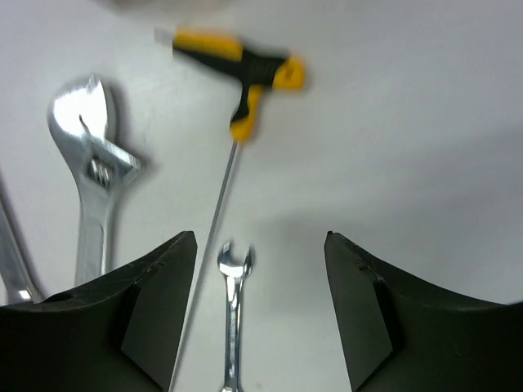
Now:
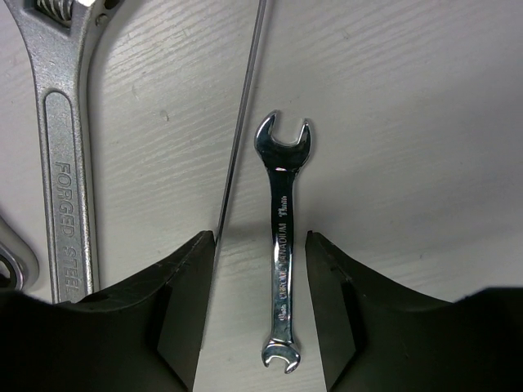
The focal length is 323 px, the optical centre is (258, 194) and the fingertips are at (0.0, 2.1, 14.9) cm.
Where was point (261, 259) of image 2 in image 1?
[218, 333]
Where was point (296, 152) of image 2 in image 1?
[243, 264]
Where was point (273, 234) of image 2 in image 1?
[227, 318]
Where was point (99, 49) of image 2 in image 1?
[122, 201]
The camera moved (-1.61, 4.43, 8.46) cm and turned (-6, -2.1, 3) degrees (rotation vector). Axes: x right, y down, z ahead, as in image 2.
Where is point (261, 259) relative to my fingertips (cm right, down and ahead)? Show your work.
Same point in image 1: (218, 333)
Lens distortion: small
Without the rotation = (218, 333) rotated by (6, 2.1, -3) degrees = (237, 296)
Parallax in y = 296 − 259 = 37 px
Pixels from centre = 296 − 194 = 102 px
Depth = (focal length × move down − pixels from centre × move ahead) ÷ parallax = (323 × 4.43 − 102 × 8.46) ÷ 37 = (1430.89 − 862.92) ÷ 37 = 567.97 ÷ 37 = 15.4 cm
Right of the camera = (x − centre x) × depth ÷ focal length = (261 − 258) × 15.4 ÷ 323 = 0.1 cm
Down from the camera = (y − centre y) × depth ÷ focal length = (259 − 194) × 15.4 ÷ 323 = 3.1 cm
Offset = (right, down, depth) − fingertips = (0.1, 3.1, 15.4) − (0.0, 2.1, 14.9) = (0.1, 1.0, 0.5) cm
If I closed now, would that point be between the fingertips? yes
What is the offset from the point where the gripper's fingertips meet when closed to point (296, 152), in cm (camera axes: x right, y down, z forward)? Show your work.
Same point in image 1: (243, 264)
Lens distortion: small
Without the rotation = (243, 264) rotated by (6, 2.1, -3) degrees = (258, 230)
Parallax in y = 230 − 152 = 78 px
Pixels from centre = 230 − 194 = 36 px
Depth = (focal length × move down − pixels from centre × move ahead) ÷ parallax = (323 × 4.43 − 36 × 8.46) ÷ 78 = (1430.89 − 304.56) ÷ 78 = 1126.33 ÷ 78 = 14.4 cm
Right of the camera = (x − centre x) × depth ÷ focal length = (296 − 258) × 14.4 ÷ 323 = 1.7 cm
Down from the camera = (y − centre y) × depth ÷ focal length = (152 − 194) × 14.4 ÷ 323 = -1.9 cm
Offset = (right, down, depth) − fingertips = (1.7, -1.9, 14.4) − (0.0, 2.1, 14.9) = (1.7, -4.0, -0.5) cm
If I closed now, would that point be between the fingertips? no
